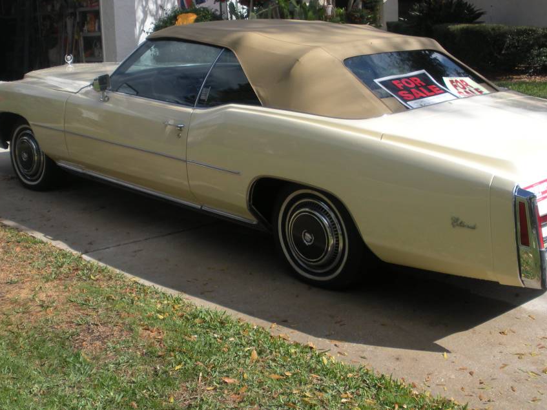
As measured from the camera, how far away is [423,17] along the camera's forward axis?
1957 centimetres

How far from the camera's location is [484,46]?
16.6 metres

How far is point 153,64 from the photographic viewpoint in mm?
6027

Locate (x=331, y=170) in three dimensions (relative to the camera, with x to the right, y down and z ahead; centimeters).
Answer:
(33, -20, 457)

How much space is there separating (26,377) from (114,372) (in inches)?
15.9

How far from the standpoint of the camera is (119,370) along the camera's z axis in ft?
12.7

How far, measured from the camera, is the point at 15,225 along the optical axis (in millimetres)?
6286

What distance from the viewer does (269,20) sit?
250 inches

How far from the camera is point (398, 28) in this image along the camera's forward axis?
20.8 meters

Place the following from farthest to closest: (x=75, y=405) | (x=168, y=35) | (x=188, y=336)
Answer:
(x=168, y=35)
(x=188, y=336)
(x=75, y=405)

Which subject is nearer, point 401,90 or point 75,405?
point 75,405

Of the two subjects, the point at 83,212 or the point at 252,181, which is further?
the point at 83,212

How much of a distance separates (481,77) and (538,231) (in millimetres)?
2499

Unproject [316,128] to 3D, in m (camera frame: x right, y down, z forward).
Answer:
(0.25, -0.45, 4.71)

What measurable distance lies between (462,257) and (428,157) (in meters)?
0.55

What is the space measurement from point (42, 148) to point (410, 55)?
10.7 ft

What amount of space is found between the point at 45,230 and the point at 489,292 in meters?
3.35

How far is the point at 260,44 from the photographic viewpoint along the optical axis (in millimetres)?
5392

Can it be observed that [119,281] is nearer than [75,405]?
No

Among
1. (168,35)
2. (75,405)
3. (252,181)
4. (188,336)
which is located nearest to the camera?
(75,405)

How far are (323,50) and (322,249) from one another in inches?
52.5

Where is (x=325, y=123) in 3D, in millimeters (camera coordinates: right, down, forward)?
(311, -487, 4742)

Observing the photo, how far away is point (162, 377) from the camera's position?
380 cm
